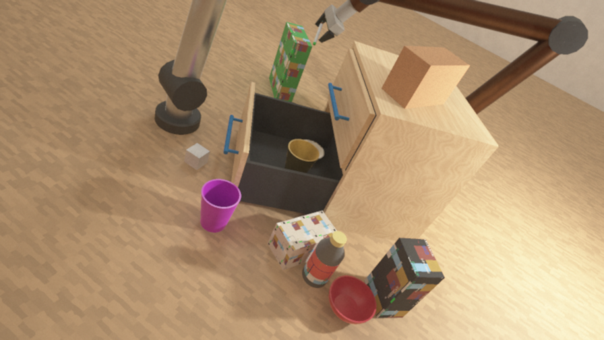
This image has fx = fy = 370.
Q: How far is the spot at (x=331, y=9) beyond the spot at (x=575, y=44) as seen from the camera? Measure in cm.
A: 28.5 centimeters
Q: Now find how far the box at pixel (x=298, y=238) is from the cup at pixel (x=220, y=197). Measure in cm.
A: 19.7 centimeters
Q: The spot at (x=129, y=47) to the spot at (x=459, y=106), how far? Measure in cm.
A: 103.7 centimeters
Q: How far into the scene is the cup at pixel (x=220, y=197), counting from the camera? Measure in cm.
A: 81.6 centimeters
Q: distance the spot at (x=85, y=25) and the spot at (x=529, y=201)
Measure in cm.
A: 167.3 centimeters
